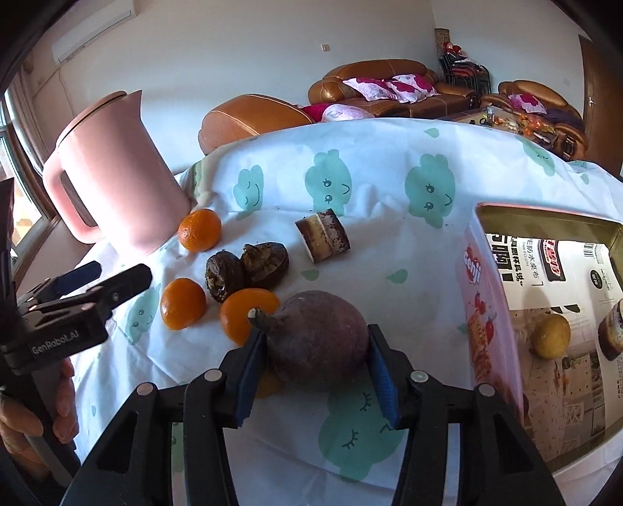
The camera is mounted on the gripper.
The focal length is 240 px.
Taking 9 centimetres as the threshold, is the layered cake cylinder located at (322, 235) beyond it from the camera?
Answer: yes
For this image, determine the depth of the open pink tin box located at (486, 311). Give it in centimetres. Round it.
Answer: That's 9 centimetres.
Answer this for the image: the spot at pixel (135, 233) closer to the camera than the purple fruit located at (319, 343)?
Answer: no
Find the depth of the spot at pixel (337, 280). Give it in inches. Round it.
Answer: Close to 6 inches.
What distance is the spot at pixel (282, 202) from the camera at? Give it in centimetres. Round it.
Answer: 24 centimetres from the camera.
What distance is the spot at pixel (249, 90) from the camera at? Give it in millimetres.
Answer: 1715 millimetres.
